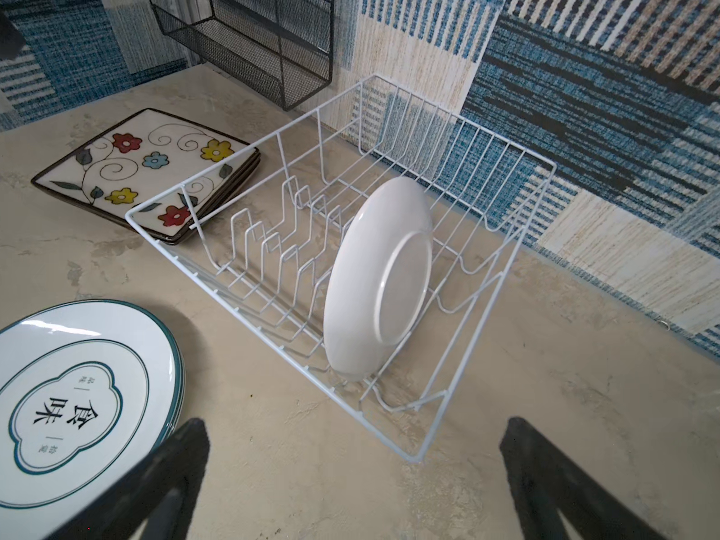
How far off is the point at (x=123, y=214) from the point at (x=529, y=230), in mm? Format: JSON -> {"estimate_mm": 620}
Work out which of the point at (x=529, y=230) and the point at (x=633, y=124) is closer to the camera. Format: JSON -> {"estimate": "point at (x=633, y=124)"}
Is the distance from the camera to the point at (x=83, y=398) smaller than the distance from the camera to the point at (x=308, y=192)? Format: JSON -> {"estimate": true}
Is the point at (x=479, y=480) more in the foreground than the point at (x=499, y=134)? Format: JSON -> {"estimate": true}
